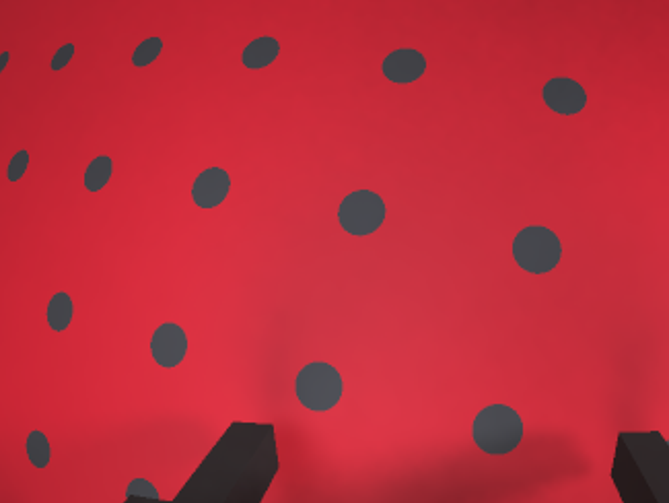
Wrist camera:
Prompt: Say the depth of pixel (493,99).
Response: 16cm

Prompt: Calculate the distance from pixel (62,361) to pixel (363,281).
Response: 12cm

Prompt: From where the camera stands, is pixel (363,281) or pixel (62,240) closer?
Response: pixel (363,281)

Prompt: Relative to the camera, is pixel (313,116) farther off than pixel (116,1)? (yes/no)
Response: no

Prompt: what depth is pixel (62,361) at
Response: 18cm

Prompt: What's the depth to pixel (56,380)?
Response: 18cm

